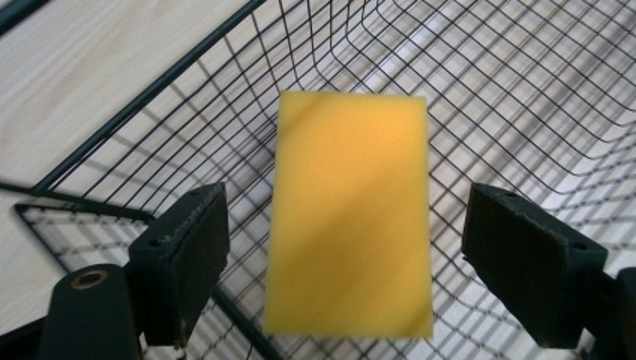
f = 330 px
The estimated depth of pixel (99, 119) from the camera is 186 mm.
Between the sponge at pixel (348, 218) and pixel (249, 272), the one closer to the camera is the sponge at pixel (348, 218).
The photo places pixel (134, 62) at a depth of 192 mm.
